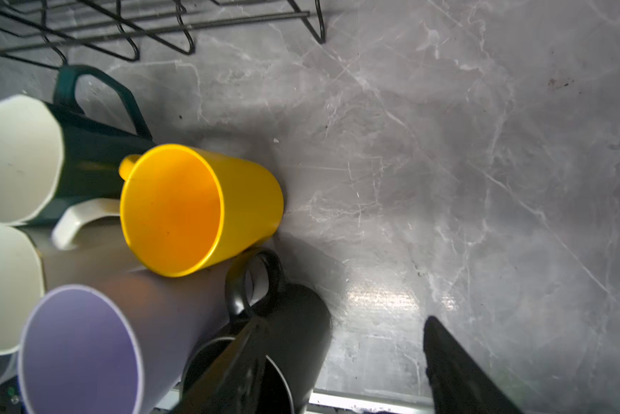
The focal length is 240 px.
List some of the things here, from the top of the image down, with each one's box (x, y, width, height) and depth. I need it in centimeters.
1. yellow mug: [119, 144, 164, 133]; 21.2 cm
2. white plastic object: [52, 198, 68, 52]; 16.9 cm
3. black mug: [181, 248, 151, 166]; 17.5 cm
4. light purple cup: [18, 261, 212, 153]; 18.2 cm

